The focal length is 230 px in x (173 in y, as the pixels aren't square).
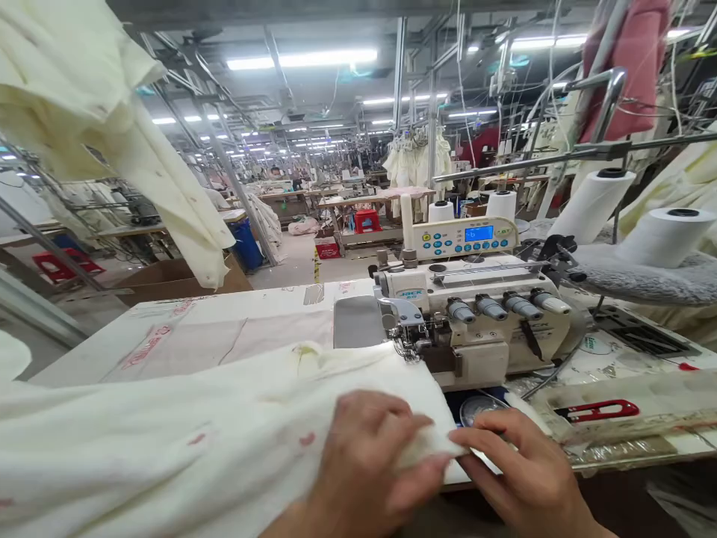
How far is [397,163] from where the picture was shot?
102.72 inches

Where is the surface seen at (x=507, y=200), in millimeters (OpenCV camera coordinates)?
(319, -196, 488)

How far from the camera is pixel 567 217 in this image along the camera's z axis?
1.416 feet

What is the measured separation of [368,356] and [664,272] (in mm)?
430

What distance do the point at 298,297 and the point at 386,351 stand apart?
16.69 inches

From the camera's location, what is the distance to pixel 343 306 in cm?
42.0

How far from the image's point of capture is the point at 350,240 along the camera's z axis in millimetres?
3259

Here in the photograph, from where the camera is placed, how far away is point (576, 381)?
0.34 metres

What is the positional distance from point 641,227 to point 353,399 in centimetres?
49.1

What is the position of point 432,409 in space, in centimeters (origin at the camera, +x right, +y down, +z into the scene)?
(7.2, 18.3, 23.0)

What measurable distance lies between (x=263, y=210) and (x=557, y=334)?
2.71 meters

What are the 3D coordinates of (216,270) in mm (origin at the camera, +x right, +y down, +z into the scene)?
(-487, 5, 814)

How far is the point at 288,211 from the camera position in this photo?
4.09 metres

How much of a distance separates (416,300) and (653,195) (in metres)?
0.65

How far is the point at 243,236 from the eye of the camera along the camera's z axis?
255.2 cm

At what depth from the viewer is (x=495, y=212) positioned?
493 mm

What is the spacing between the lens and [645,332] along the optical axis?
41.3 cm
